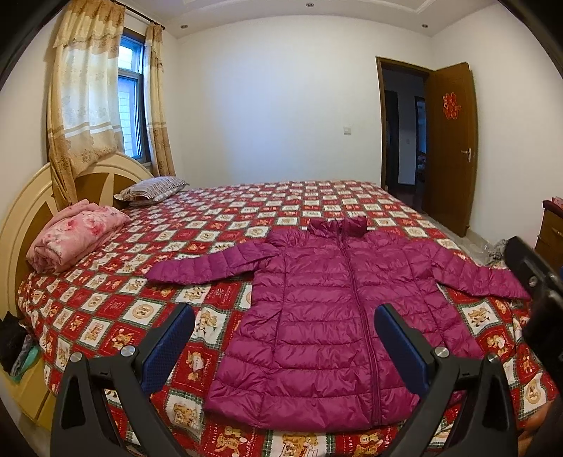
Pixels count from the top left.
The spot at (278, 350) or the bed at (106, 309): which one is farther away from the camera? The bed at (106, 309)
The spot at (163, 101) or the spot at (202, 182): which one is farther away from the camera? The spot at (202, 182)
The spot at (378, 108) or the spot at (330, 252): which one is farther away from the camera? The spot at (378, 108)
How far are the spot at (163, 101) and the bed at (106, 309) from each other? 6.7 feet
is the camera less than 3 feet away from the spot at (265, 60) No
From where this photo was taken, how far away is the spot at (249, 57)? 5.5 feet
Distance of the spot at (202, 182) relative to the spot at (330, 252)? 7.1 feet
